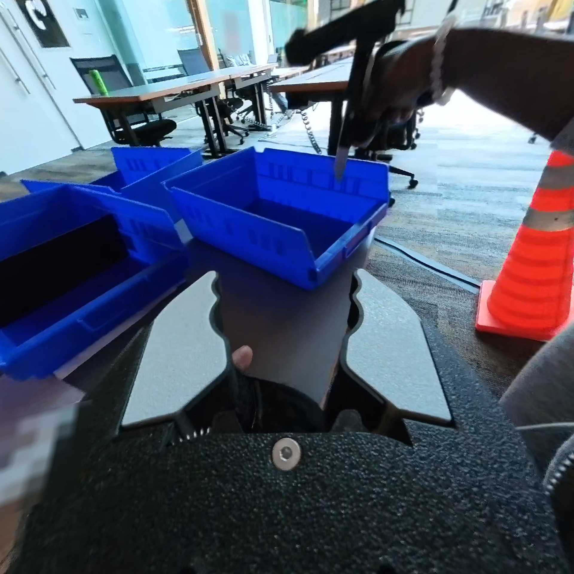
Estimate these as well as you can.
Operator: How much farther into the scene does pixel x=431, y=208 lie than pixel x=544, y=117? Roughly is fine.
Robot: 1.5 m
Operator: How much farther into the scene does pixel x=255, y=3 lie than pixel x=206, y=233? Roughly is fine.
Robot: 4.3 m
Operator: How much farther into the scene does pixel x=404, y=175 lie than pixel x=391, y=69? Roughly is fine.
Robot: 1.9 m
